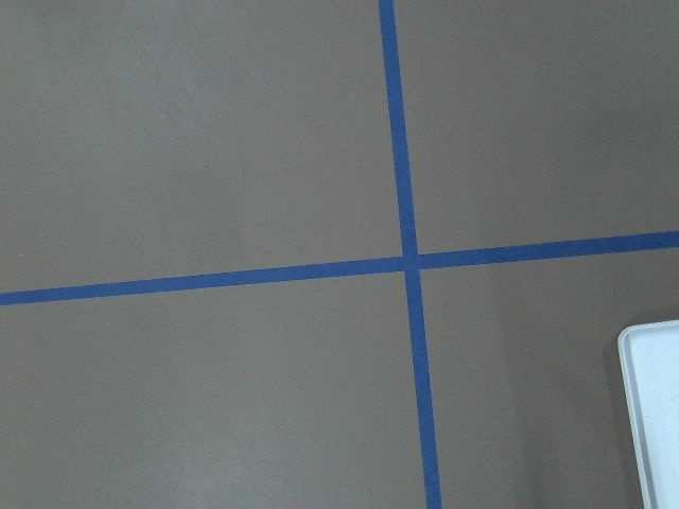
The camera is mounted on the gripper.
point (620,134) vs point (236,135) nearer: Point (620,134)
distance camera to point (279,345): 13.8 inches
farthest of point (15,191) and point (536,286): Point (15,191)
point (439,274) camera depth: 12.8 inches
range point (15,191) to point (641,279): 18.1 inches
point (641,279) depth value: 11.8 inches
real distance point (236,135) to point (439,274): 6.9 inches
